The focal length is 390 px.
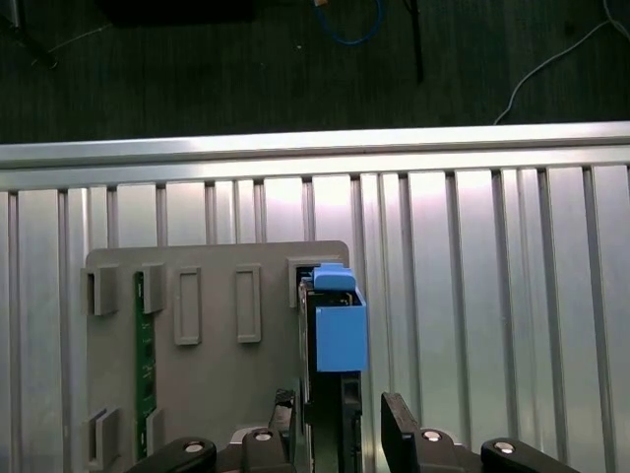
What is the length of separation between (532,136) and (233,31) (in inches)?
42.53

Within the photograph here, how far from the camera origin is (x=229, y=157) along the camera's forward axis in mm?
323

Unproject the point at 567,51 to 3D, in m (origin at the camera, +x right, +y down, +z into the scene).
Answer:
(0.789, -0.594, 1.205)

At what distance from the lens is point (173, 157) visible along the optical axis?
31.7 centimetres

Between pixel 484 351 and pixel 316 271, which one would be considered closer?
pixel 316 271

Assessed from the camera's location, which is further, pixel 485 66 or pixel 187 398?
pixel 485 66

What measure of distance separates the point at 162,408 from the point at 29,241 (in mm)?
170

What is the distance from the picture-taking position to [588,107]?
1198 millimetres

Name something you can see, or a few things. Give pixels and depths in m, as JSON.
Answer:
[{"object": "narrow green circuit strip", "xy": [144, 345], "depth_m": 0.282}]

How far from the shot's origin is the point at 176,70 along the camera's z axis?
1145mm

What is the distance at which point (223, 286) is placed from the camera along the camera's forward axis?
302 mm

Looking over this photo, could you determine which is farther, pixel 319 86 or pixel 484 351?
pixel 319 86

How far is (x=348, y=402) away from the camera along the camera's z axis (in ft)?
0.525

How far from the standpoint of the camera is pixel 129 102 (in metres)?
1.135

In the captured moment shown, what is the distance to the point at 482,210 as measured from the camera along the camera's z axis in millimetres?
324

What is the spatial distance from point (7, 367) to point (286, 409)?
293 mm

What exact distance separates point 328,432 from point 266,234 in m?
0.183

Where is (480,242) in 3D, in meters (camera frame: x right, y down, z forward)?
(0.137, 0.001, 0.322)
